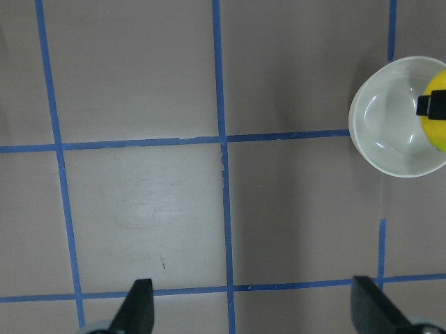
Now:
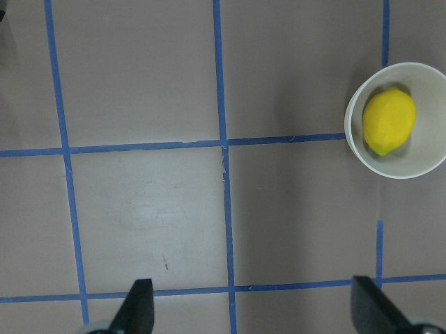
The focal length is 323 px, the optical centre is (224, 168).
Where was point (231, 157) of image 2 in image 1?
[230, 154]
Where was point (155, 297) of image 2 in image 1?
[154, 297]
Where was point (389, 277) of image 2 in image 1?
[391, 276]
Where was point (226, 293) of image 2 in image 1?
[225, 293]
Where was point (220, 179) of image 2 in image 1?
[219, 177]
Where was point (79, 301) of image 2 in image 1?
[74, 301]
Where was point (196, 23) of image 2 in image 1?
[194, 13]
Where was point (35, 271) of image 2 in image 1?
[29, 270]
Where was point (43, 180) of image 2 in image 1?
[35, 177]
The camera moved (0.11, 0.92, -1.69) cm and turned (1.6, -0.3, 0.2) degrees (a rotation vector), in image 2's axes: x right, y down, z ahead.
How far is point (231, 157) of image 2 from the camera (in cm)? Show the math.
Same point in image 1: (230, 154)
Lens distortion: small
With the camera's turn undone = (230, 154) rotated by (-1.6, 0.3, -0.2) degrees = (232, 163)
Parallax in y = 163 - 157 = 6 px, too small to triangulate
Depth ≈ 48.9 cm
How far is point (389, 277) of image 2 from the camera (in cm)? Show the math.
Same point in image 1: (391, 276)
Lens distortion: small
With the camera's turn undone = (391, 276) rotated by (-1.6, 0.3, -0.2) degrees = (395, 286)
Parallax in y = 286 - 277 = 9 px, too small to triangulate
Depth ≈ 52.2 cm
